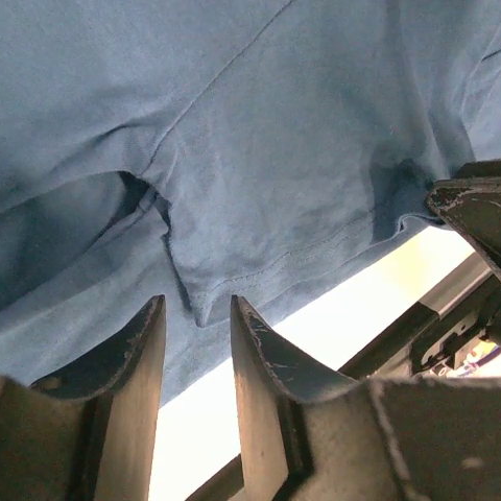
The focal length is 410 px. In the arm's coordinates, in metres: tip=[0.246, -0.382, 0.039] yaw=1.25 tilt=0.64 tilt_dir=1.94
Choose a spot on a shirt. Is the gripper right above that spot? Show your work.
Shirt: pixel (210, 262)
Spot straight below the gripper: (166, 270)
Error right in the picture ≈ 0.016 m
Error up in the picture ≈ 0.003 m
Picture right, in the arm's axes = (cos(yaw), sin(yaw)) = (cos(1.25), sin(1.25)) = (0.315, 0.949)
Picture up, in the arm's axes = (-sin(yaw), cos(yaw)) = (-0.949, 0.315)
Move = error right × picture right + error up × picture up = 0.016 × (0.315, 0.949) + 0.003 × (-0.949, 0.315) = (0.002, 0.016) m
New position = tip + move = (0.246, -0.382) + (0.002, 0.016) = (0.248, -0.366) m
Length of the move = √(0.002² + 0.016²) = 0.016 m
Lined up (within 0.02 m)? 0.016 < 0.02, so yes
